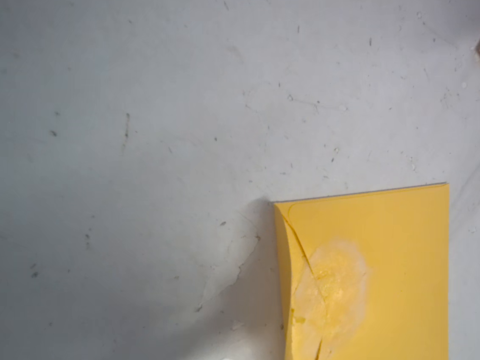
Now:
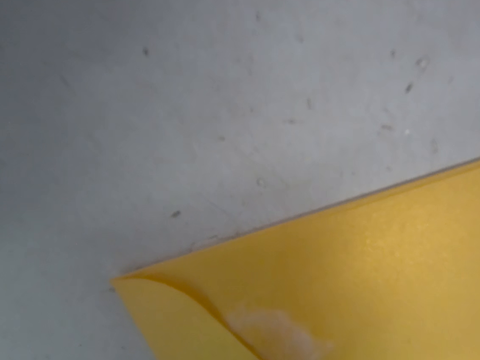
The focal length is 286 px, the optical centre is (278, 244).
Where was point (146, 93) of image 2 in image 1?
[213, 158]
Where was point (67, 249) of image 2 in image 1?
[150, 249]
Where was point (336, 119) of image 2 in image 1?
[304, 173]
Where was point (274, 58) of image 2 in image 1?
[276, 145]
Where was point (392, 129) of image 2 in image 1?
[328, 178]
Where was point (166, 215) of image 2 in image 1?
[217, 224]
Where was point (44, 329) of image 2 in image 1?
[118, 316]
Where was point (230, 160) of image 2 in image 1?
[254, 192]
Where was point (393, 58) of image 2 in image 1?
[325, 147]
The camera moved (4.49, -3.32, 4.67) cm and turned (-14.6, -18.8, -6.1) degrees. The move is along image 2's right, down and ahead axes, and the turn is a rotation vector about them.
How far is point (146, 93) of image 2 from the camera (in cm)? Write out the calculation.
In image 1: (213, 158)
Lens distortion: small, but non-square pixels can throw off triangulation
Depth ≈ 6.2 cm
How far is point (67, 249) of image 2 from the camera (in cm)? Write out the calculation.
In image 1: (150, 249)
Lens distortion: small
Corrected for the turn = (150, 249) rotated by (14.6, 18.8, 6.1) degrees = (253, 169)
Disparity in x = 253 - 67 = 186 px
Pixels from centre = 253 - 278 = -25 px
Depth = (focal length * move right - pixels from centre * move ahead) / disparity = (286 * 4.49 - (-25) * 4.67) / 186 = (1284.14 - (-116.75)) / 186 = 1400.89 / 186 = 7.5 cm
